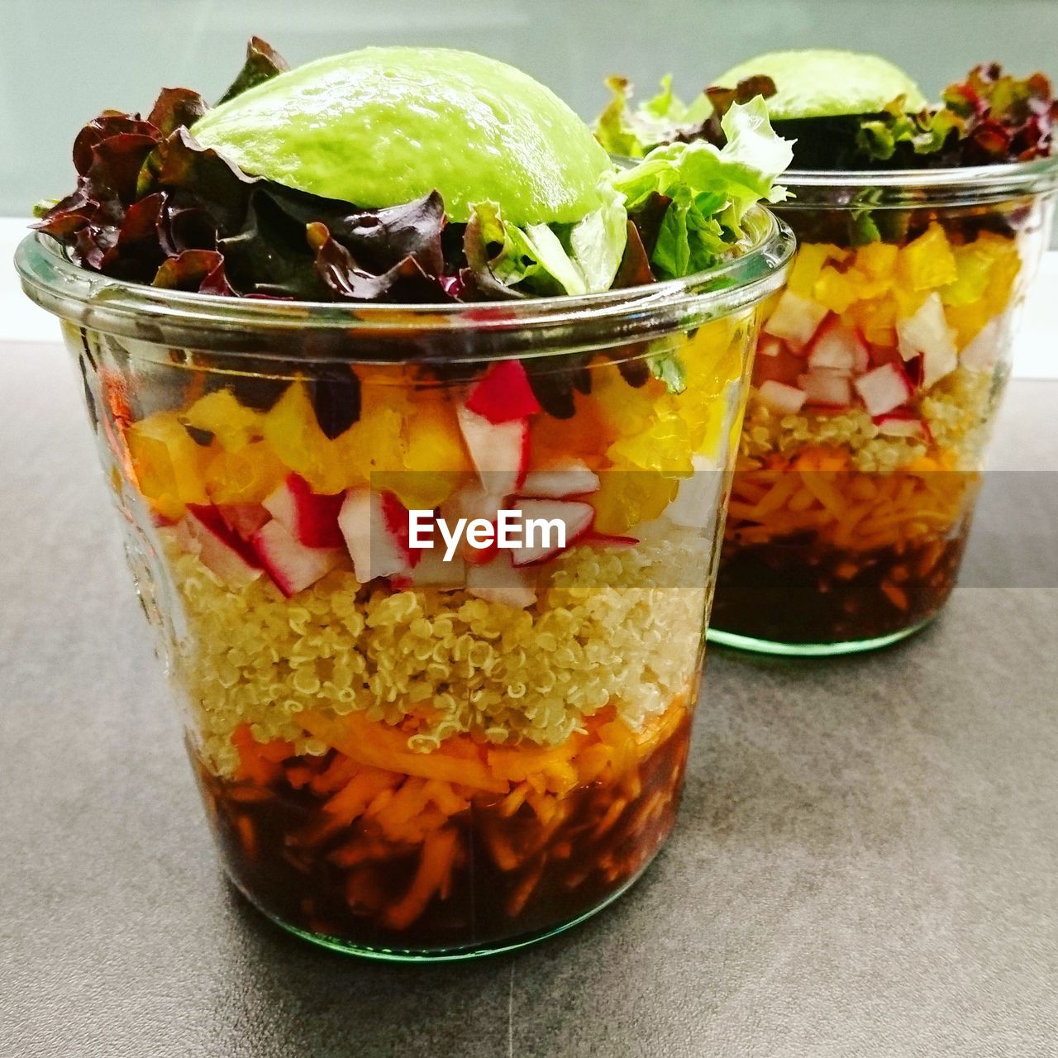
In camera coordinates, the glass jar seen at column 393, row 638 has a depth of 24.1 centimeters.
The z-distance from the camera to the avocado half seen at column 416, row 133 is 24.1 centimeters.
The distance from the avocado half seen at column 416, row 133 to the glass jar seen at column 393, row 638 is 7.3 centimeters.
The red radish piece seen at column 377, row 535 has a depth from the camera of 23.5 centimeters.
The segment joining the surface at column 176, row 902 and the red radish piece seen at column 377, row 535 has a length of 9.6 centimeters.
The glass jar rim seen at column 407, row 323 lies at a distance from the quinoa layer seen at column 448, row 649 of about 5.0 centimeters.
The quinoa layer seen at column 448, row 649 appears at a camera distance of 24.2 centimeters.
